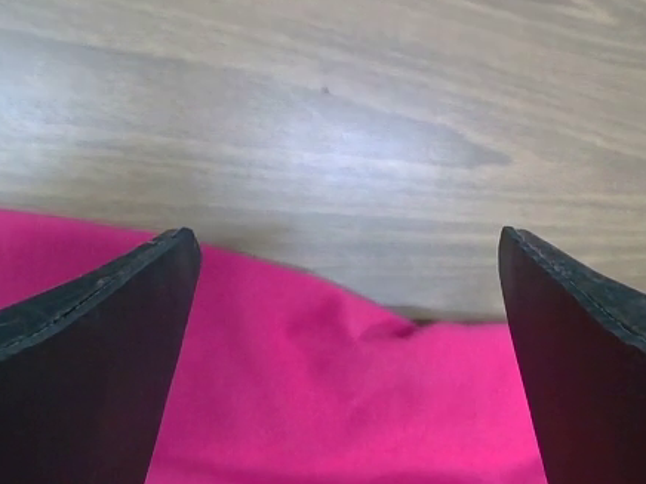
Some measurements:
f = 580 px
Which side would I find the pink cloth at (317,407) on relative to my fingers, left or right?
left
